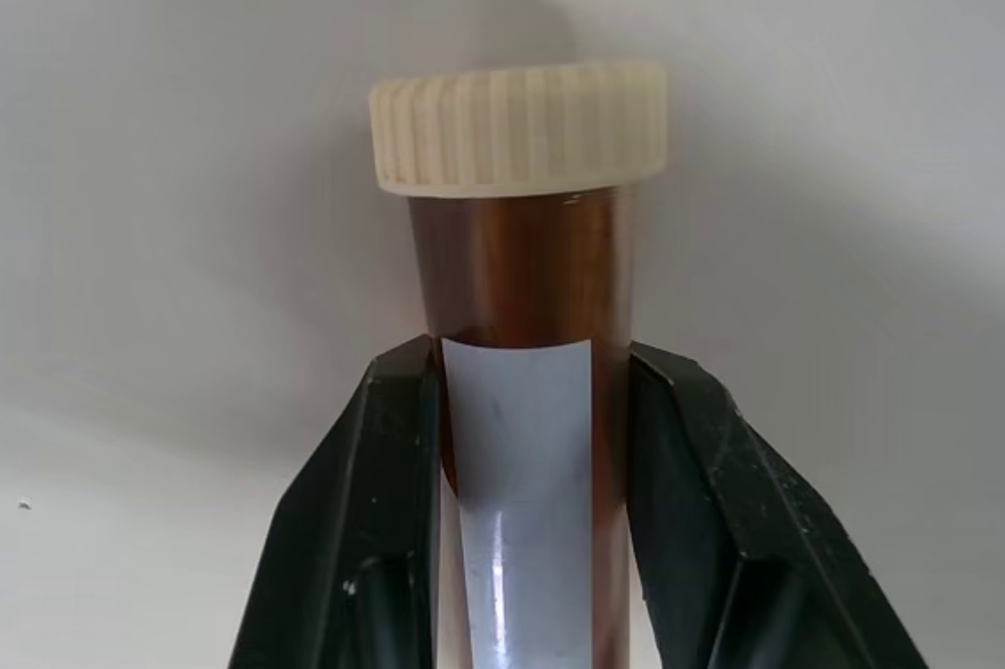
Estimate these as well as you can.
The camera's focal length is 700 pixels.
**So how long's the yellow cap located at (547, 130) in metres?**
About 0.034 metres, I think.

**For a two-finger grasp, how wide is the yellow cap located at (547, 130) in metres?**
Something like 0.013 metres.

